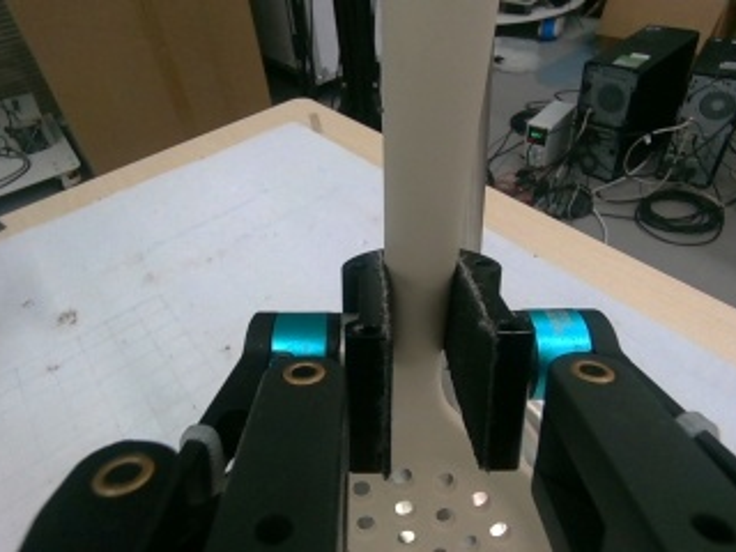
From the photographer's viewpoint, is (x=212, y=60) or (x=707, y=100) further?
(x=212, y=60)

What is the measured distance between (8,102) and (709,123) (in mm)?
2568

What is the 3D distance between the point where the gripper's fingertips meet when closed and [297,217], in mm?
397

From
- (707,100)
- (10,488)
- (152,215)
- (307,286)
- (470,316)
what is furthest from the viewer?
(707,100)

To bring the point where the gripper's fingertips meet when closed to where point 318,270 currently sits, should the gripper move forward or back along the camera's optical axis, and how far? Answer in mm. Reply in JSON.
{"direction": "forward", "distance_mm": 321}

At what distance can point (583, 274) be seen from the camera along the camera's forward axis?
41.8cm

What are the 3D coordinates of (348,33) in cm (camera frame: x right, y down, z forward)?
(-5.3, -65.5, 134.2)

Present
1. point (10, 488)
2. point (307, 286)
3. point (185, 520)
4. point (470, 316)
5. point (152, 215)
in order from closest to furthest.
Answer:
point (185, 520)
point (470, 316)
point (10, 488)
point (307, 286)
point (152, 215)

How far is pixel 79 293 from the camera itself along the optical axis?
1.457 feet

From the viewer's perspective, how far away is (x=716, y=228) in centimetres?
138.7

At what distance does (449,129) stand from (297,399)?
0.165 feet

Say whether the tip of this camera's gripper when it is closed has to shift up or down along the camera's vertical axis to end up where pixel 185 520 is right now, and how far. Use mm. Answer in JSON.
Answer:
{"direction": "down", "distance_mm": 19}

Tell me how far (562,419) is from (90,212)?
0.589 meters

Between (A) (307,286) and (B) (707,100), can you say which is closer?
(A) (307,286)

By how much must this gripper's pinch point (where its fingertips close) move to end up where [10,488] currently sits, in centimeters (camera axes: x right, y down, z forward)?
(-23.3, 12.5, 19.7)

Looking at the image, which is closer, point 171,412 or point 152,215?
point 171,412

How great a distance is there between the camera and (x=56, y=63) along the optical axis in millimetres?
1645

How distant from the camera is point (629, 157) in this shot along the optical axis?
5.053ft

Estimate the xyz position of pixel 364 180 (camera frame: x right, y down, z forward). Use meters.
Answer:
(-0.004, -0.102, 0.534)

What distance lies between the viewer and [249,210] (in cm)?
51.5

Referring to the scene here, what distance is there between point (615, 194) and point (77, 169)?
1924 mm

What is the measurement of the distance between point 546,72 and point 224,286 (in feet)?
7.430

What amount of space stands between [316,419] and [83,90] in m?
2.049

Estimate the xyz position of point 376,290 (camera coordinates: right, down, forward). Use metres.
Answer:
(0.001, 0.003, 0.092)

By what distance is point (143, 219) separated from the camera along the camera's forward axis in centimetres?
52.3

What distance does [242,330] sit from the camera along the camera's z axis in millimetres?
389

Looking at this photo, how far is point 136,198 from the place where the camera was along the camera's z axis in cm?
55.7
